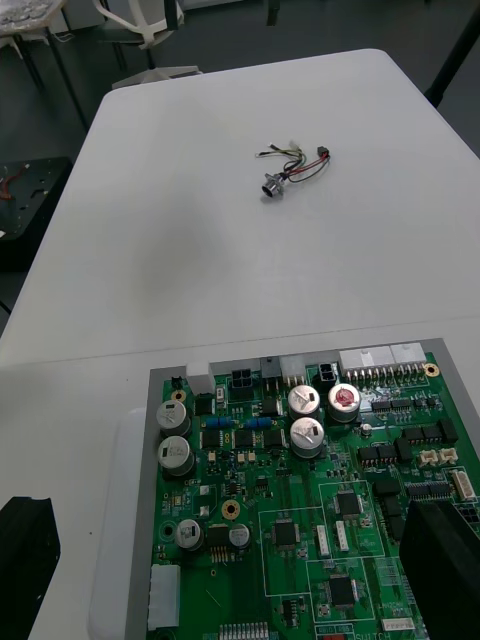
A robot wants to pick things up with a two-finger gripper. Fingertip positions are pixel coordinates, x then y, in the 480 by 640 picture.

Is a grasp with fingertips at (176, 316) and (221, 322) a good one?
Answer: No

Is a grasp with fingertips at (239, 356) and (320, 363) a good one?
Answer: No

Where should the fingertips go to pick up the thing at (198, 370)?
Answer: [[178, 381], [230, 390]]

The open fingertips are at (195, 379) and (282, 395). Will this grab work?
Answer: No

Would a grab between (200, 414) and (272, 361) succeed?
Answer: No

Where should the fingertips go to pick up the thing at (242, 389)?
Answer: [[235, 359], [259, 417]]

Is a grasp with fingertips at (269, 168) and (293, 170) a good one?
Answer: No

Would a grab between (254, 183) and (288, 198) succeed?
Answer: Yes

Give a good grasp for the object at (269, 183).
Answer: [[262, 181], [290, 183]]

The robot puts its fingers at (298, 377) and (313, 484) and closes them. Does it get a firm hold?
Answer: Yes

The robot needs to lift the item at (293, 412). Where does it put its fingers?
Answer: [[294, 376], [315, 485]]

